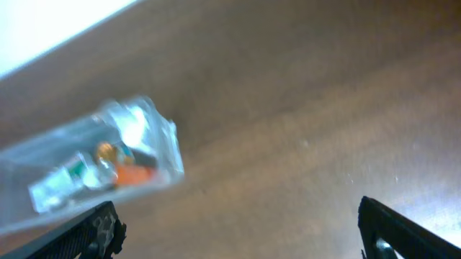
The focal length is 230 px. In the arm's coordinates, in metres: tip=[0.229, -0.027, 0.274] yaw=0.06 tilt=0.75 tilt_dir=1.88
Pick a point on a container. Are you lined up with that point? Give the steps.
Container: pixel (128, 122)
Going straight down, the gripper lands at: (270, 204)
Error right in the image ≈ -0.184 m
Error up in the image ≈ 0.108 m
Image right, in the arm's axes = (cos(yaw), sin(yaw)) = (cos(0.06), sin(0.06)) = (0.998, 0.060)
Image up, in the arm's axes = (-sin(yaw), cos(yaw)) = (-0.060, 0.998)
Move = error right * image right + error up * image up = -0.184 * (0.998, 0.060) + 0.108 * (-0.060, 0.998) = (-0.190, 0.097) m
Goal = tip + move = (0.229, -0.027) + (-0.190, 0.097) = (0.039, 0.070) m
Length of the move = sqrt((-0.190)^2 + 0.097^2) = 0.213 m
Lined up (within 0.02 m)? 0.213 >= 0.02, so no
